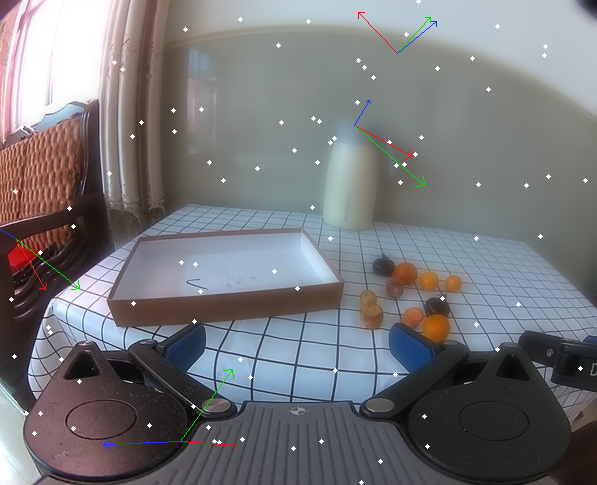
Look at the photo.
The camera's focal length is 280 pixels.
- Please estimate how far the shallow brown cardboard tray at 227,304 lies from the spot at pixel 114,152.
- 0.660 meters
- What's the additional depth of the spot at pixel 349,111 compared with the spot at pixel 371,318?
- 0.321 meters
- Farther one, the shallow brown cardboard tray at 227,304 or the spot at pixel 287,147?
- The spot at pixel 287,147
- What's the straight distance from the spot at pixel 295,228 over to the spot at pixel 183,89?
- 0.597 meters
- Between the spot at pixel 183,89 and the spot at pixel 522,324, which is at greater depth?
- The spot at pixel 183,89
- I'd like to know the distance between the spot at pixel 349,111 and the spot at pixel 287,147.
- 0.202 meters
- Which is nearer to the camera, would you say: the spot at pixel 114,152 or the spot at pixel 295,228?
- The spot at pixel 295,228
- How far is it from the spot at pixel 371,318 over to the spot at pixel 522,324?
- 0.297 meters
